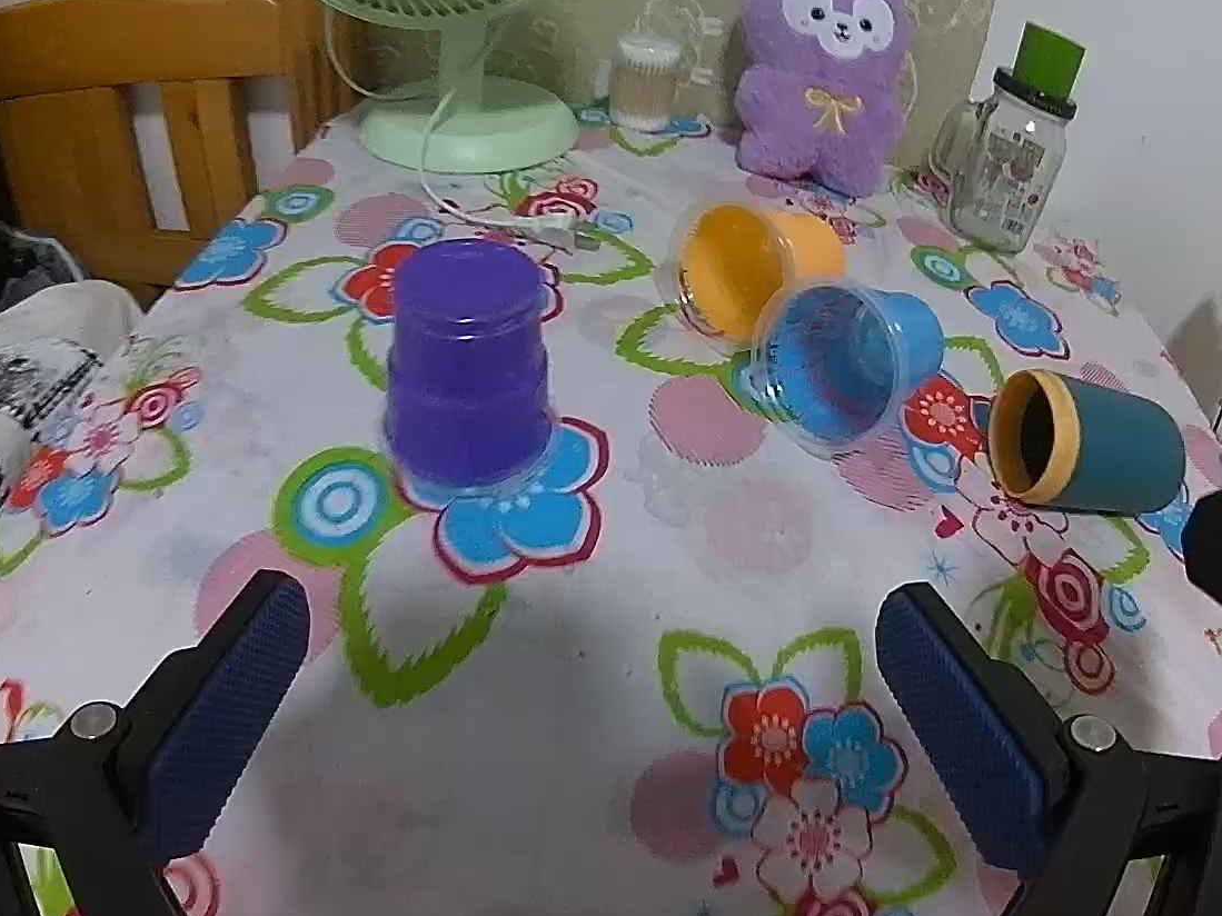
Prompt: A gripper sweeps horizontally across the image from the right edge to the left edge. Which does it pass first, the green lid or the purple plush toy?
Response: the green lid

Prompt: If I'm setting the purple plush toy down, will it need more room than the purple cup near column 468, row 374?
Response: yes

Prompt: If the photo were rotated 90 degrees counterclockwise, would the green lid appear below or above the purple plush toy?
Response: above

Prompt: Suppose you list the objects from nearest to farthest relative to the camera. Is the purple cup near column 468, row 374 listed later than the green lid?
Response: no

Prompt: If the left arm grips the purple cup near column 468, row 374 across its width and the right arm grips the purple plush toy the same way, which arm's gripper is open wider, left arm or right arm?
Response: right arm

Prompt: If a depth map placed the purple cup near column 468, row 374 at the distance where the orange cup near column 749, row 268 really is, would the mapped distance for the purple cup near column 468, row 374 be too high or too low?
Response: too high

